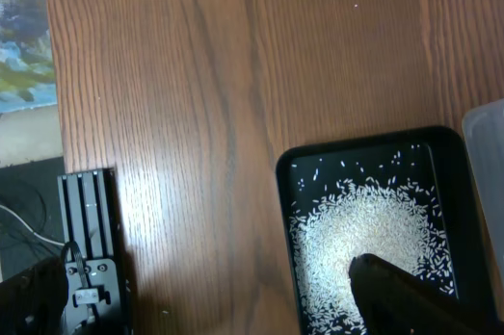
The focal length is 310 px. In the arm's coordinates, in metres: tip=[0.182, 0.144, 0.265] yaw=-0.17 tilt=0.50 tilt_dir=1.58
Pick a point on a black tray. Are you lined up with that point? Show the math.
Black tray: at (430, 147)
Where the gripper would land: (229, 199)
Error right in the picture ≈ 0.219 m
Error up in the picture ≈ 0.060 m
Picture right, in the arm's axes = (cos(yaw), sin(yaw)) = (cos(-0.17), sin(-0.17)) = (0.986, -0.169)
Picture up, in the arm's axes = (-sin(yaw), cos(yaw)) = (0.169, 0.986)
Move = error right * picture right + error up * picture up = 0.219 * (0.986, -0.169) + 0.060 * (0.169, 0.986) = (0.226, 0.022) m
New position = tip + move = (0.182, 0.144) + (0.226, 0.022) = (0.408, 0.166) m
Length of the move = sqrt(0.226^2 + 0.022^2) = 0.227 m
Lined up (within 0.02 m)? 0.227 >= 0.02, so no
